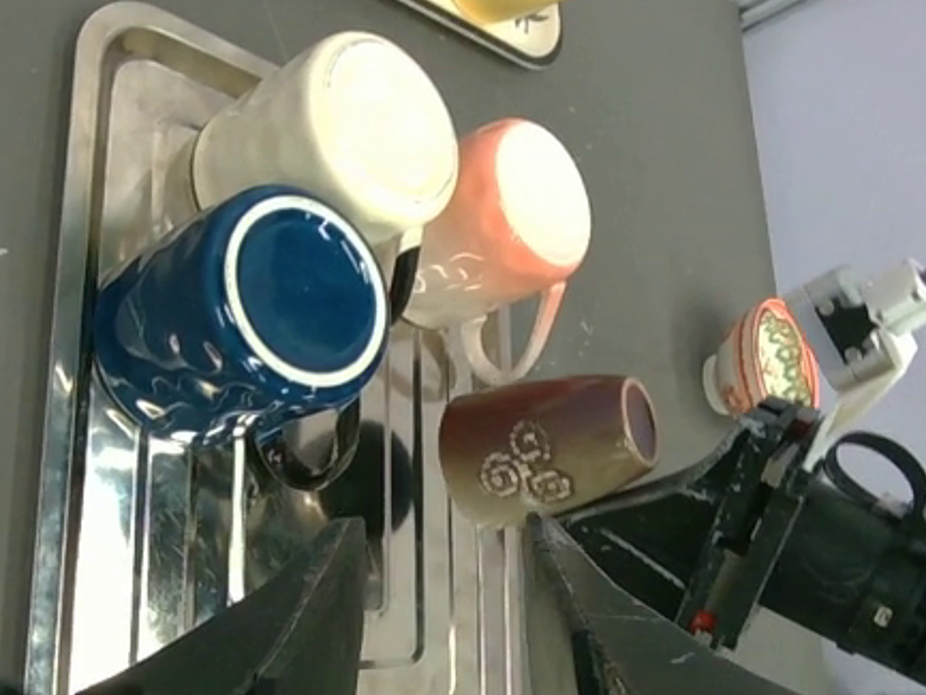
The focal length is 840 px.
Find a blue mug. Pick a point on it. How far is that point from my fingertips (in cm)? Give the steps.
Where the fingertips would meet: at (441, 539), depth ≈ 14.9 cm
Blue mug: at (242, 328), depth ≈ 27.4 cm
Ahead = object depth − fingertip depth = 27.4 − 14.9 = 12.5 cm
Right of the fingertips ≈ -6.5 cm
Down from the fingertips ≈ -5.3 cm
Distance = √(ahead² + right² + down²) = √(12.5² + (-6.5)² + (-5.3)²) = 15.1 cm
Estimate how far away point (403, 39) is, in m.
0.484
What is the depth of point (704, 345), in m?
0.686
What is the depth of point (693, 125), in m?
0.742
